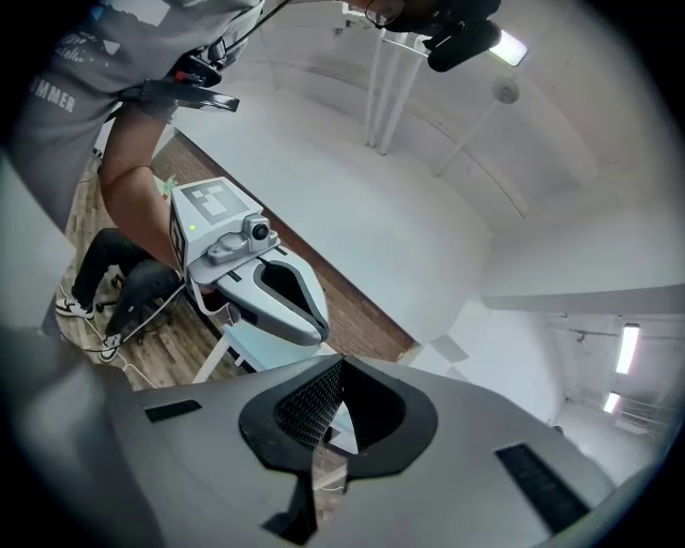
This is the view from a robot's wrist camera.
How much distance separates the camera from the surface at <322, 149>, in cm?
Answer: 154.1
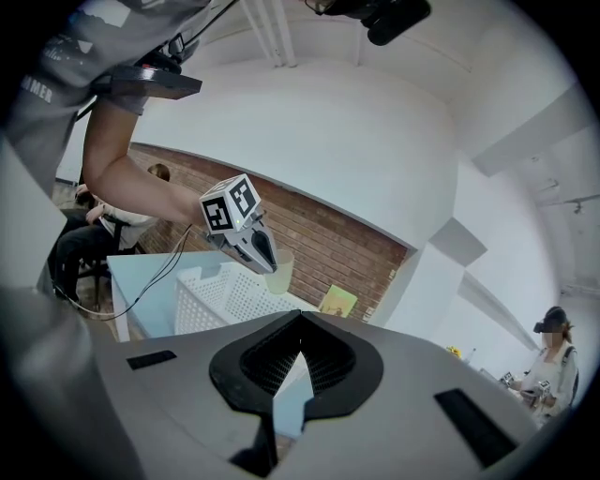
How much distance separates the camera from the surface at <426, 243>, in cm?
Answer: 69.5
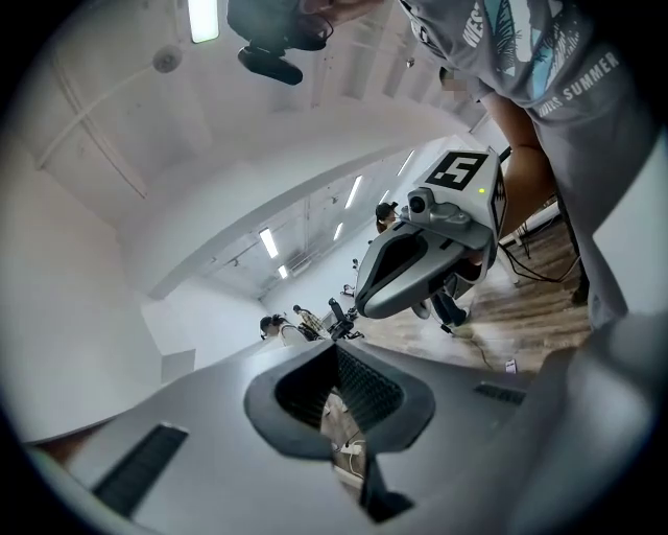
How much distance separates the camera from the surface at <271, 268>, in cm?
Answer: 492.7
